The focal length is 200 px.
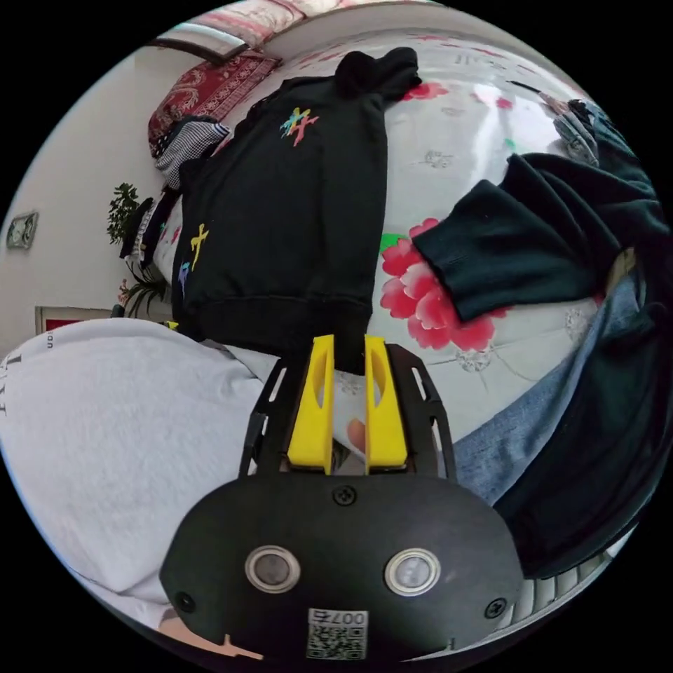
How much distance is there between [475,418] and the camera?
0.147 meters

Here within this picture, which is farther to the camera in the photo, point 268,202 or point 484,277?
point 268,202

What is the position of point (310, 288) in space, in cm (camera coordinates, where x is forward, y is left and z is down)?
(22.3, 3.1, -6.3)

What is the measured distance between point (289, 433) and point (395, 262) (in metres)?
0.185

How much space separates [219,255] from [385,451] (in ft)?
1.323

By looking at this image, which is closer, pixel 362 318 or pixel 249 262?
pixel 362 318

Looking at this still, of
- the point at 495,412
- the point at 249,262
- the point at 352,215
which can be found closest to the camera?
the point at 495,412

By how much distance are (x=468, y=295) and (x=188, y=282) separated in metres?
0.541

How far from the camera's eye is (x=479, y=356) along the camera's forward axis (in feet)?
0.494

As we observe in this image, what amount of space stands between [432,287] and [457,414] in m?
0.123

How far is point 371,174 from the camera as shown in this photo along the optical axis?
0.180 meters

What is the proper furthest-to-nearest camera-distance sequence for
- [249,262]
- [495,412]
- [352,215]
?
[249,262]
[352,215]
[495,412]

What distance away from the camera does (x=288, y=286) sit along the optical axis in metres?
0.238

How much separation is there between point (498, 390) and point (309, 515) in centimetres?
18.4

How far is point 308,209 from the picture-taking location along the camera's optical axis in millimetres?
223

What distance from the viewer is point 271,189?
256mm

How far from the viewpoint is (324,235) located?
0.683ft

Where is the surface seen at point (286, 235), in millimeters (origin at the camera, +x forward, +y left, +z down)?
(237, 69, -144)

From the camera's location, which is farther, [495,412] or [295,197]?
[295,197]

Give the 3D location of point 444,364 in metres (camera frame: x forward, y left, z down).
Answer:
(0.165, -0.099, 0.020)

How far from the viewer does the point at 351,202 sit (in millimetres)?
190

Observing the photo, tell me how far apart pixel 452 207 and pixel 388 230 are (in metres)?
0.077

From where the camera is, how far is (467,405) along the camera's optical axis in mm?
151
